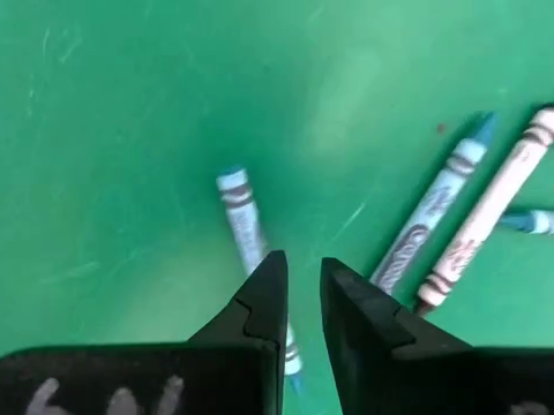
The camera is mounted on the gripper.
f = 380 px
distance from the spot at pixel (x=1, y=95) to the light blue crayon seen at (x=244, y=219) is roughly 0.075 metres
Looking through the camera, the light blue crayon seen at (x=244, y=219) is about 0.116 metres away.
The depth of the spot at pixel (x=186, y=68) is 0.107 metres.
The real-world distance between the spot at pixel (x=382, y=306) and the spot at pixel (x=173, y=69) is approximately 0.084 metres.
